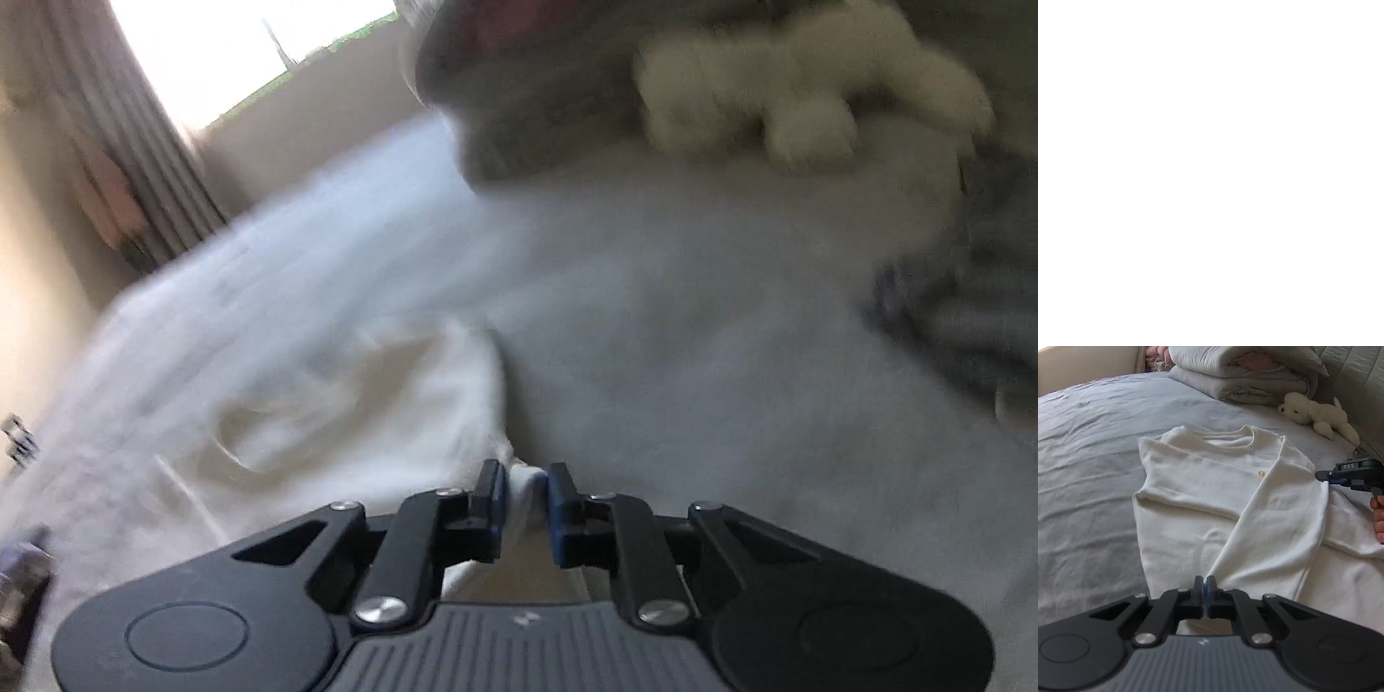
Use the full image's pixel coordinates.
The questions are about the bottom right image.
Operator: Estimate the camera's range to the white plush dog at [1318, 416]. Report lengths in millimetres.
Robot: About 522 millimetres.
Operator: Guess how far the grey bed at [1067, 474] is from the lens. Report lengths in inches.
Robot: About 9.4 inches.
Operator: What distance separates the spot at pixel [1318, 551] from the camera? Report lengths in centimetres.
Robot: About 20.6 centimetres.
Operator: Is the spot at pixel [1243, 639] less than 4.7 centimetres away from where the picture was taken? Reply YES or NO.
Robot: NO.
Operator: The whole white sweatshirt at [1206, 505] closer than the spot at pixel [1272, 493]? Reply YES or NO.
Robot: YES.
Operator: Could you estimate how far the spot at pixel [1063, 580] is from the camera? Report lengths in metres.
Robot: About 0.138 metres.
